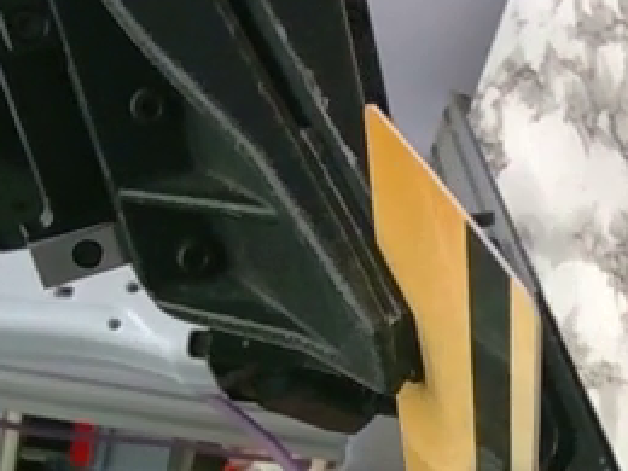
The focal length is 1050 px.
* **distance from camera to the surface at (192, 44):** 18 cm
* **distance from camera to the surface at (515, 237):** 57 cm
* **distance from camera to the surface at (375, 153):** 16 cm
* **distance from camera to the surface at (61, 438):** 271 cm
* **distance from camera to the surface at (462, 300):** 14 cm
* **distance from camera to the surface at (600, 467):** 41 cm
